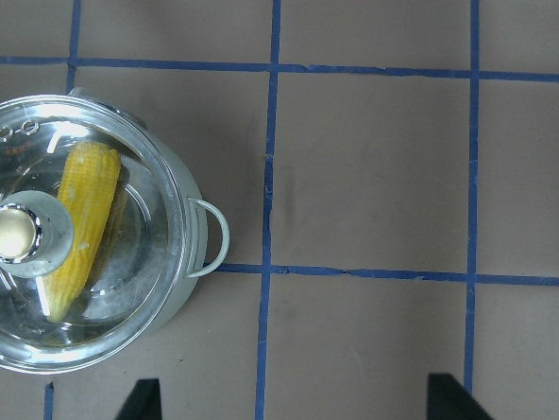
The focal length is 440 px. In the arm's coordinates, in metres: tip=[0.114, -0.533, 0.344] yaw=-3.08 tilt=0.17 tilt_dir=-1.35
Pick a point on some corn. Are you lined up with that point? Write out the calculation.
Corn: at (92, 169)
Spot straight below the gripper: (279, 299)
Offset right in the image ~ -0.179 m
Offset up in the image ~ 0.135 m
Image right, in the arm's axes = (cos(yaw), sin(yaw)) = (cos(-3.08), sin(-3.08)) = (-0.998, -0.062)
Image up, in the arm's axes = (-sin(yaw), cos(yaw)) = (0.062, -0.998)
Move = offset right * image right + offset up * image up = -0.179 * (-0.998, -0.062) + 0.135 * (0.062, -0.998) = (0.187, -0.124) m
Target = tip + move = (0.114, -0.533) + (0.187, -0.124) = (0.301, -0.657) m
Distance to move = sqrt(0.187**2 + (-0.124)**2) = 0.224 m
Lined up (within 0.02 m)? 0.224 >= 0.02, so no
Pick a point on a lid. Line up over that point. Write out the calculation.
Lid: at (33, 196)
Spot straight below the gripper: (279, 299)
Offset right in the image ~ -0.195 m
Offset up in the image ~ 0.100 m
Image right, in the arm's axes = (cos(yaw), sin(yaw)) = (cos(-3.08), sin(-3.08)) = (-0.998, -0.062)
Image up, in the arm's axes = (-sin(yaw), cos(yaw)) = (0.062, -0.998)
Move = offset right * image right + offset up * image up = -0.195 * (-0.998, -0.062) + 0.100 * (0.062, -0.998) = (0.201, -0.088) m
Target = tip + move = (0.114, -0.533) + (0.201, -0.088) = (0.315, -0.621) m
Distance to move = sqrt(0.201**2 + (-0.088)**2) = 0.219 m
Lined up to begin with (within 0.02 m)? 0.219 >= 0.02, so no
